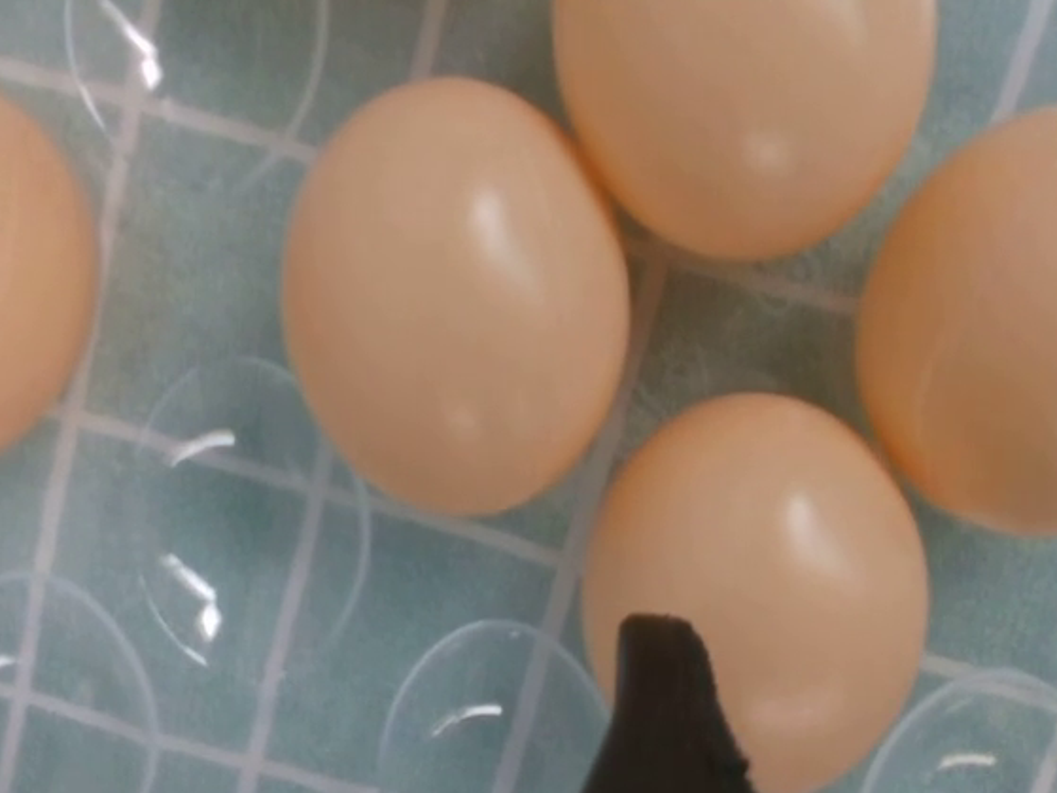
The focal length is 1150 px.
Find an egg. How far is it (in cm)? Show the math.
Pixel: (757, 581)
Endpoints: (608, 489), (914, 678)
Size in the image = sqrt((914 - 608)**2 + (678 - 489)**2) = 360 px
True size ~ 4.2 cm
Depth = focal length * true size / size in the image = 1150 * 4.2 / 360 = 13.4 cm
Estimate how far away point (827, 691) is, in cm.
13.2
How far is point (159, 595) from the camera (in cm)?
18.1
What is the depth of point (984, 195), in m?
0.122
